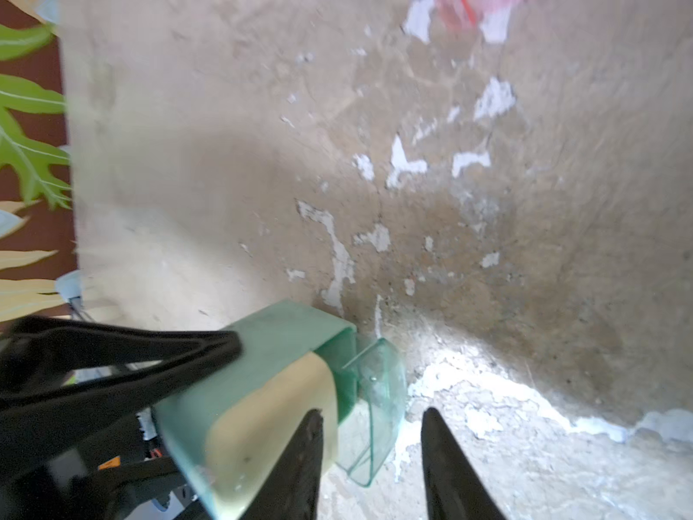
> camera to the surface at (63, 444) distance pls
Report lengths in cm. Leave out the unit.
9.1
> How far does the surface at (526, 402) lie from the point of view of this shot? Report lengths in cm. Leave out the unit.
11.5
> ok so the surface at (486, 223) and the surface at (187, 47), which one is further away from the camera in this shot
surface at (187, 47)
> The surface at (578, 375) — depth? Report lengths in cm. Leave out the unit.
10.3
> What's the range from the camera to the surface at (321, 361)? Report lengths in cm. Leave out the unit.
12.3
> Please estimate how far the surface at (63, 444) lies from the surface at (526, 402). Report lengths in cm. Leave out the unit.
15.7
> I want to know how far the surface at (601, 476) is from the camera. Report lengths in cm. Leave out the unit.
10.2
